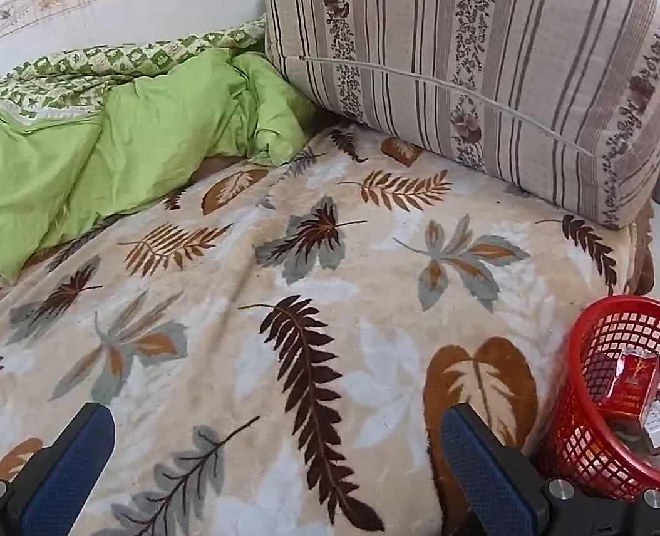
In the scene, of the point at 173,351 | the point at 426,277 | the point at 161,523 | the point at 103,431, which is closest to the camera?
the point at 103,431

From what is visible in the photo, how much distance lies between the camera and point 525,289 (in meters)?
0.347

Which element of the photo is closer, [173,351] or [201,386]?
[201,386]

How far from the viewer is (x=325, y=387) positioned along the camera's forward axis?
275mm

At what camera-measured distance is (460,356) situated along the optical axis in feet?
0.953

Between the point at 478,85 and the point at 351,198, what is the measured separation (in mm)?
253

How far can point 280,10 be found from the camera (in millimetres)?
650

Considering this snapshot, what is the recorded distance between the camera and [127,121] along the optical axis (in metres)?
0.634

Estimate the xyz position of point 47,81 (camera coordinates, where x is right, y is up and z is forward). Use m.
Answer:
(-0.609, 0.439, 0.616)

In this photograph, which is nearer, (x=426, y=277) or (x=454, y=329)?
(x=454, y=329)

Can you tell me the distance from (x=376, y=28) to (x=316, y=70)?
0.176 metres

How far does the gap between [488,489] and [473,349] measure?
0.232m

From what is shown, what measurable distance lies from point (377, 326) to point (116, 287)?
32.5cm

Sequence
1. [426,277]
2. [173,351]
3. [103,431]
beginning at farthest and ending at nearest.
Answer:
[426,277] > [173,351] > [103,431]

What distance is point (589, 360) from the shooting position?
32.4cm

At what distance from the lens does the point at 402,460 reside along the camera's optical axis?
0.227 metres

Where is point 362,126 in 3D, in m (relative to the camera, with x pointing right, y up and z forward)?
(0.081, 0.331, 0.858)

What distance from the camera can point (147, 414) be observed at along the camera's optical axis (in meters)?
0.266

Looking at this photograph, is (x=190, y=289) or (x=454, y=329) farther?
(x=190, y=289)

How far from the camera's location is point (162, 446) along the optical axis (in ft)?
0.785

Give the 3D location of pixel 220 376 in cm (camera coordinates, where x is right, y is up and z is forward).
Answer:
(-8.9, -8.8, 29.6)

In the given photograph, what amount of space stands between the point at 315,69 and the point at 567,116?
491mm

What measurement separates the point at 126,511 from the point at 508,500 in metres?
0.240
